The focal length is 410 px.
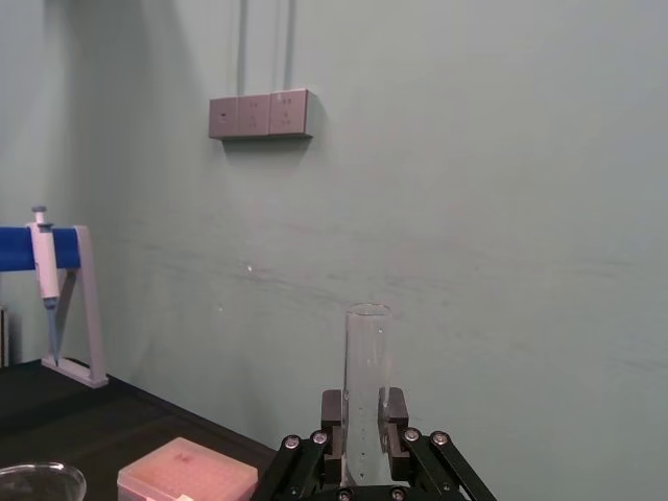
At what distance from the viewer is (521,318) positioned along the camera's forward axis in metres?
0.67

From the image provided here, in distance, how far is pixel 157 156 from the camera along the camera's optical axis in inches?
42.72

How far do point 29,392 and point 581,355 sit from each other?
88.8cm

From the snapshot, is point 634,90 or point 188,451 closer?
point 188,451

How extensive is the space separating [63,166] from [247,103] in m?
0.82

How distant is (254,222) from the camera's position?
3.058 feet

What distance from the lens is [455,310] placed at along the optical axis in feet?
2.36

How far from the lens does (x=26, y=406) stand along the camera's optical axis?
626mm

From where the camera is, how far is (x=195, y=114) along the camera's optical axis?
1.01 meters

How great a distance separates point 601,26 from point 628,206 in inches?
10.51

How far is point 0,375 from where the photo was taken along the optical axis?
0.72m

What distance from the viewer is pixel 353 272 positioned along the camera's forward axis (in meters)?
0.81

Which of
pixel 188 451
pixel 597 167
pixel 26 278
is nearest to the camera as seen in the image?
pixel 188 451

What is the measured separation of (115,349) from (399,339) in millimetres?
912

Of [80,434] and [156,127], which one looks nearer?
[80,434]

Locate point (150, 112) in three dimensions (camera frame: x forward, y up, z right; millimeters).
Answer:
(1090, 388, -500)

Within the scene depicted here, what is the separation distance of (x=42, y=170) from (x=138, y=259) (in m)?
0.58

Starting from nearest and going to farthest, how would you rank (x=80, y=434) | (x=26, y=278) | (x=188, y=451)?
(x=188, y=451)
(x=80, y=434)
(x=26, y=278)

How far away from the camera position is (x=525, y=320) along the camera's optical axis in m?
0.67

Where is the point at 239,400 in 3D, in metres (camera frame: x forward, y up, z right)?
(0.988, -0.345, -0.238)

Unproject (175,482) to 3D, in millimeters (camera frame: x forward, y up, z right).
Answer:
(406, -225, -162)

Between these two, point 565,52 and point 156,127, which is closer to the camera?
point 565,52

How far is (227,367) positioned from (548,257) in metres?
0.75
